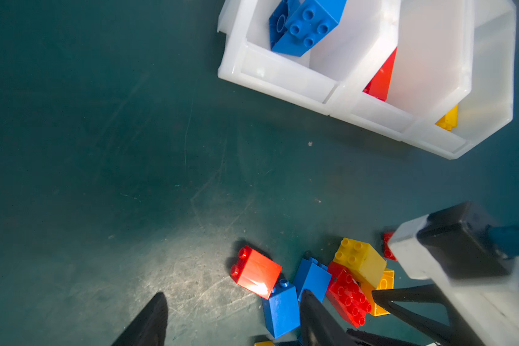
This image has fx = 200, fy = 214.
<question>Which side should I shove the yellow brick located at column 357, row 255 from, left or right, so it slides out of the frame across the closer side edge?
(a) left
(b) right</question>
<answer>a</answer>
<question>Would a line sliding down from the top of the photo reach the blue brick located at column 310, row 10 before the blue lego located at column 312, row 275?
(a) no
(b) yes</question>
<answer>b</answer>
